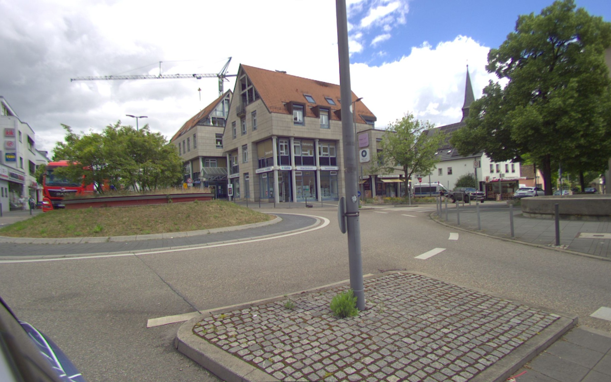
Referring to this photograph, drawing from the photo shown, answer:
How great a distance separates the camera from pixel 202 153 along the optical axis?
4624 cm

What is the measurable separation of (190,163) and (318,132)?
24.0 m

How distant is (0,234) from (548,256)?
16.2 m

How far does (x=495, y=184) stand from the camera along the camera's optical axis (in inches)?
1929

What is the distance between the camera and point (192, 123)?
186ft

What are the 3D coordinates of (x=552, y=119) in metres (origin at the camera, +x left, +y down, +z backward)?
(-14.46, -3.96, -18.26)

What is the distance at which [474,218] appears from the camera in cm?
1400

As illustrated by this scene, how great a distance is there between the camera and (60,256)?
25.3 feet

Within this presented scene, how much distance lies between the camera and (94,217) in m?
11.8

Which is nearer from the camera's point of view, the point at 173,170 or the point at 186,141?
the point at 173,170

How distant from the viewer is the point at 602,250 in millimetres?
6893

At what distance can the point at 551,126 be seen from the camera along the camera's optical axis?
688 inches

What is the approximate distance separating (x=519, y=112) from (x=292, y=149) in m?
21.7

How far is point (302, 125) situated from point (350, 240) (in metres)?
27.7

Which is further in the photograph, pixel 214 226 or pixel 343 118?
pixel 214 226

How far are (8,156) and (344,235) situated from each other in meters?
49.5

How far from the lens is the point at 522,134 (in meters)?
17.6

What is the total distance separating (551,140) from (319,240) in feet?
54.2

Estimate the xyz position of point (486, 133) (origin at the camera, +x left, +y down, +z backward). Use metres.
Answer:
(-12.11, -3.59, -20.70)

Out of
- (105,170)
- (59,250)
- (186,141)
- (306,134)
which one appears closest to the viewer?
(59,250)

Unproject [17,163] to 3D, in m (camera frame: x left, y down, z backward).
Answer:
(36.69, -3.27, -41.08)

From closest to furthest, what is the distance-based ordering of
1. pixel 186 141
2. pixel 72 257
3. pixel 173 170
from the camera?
pixel 72 257 < pixel 173 170 < pixel 186 141
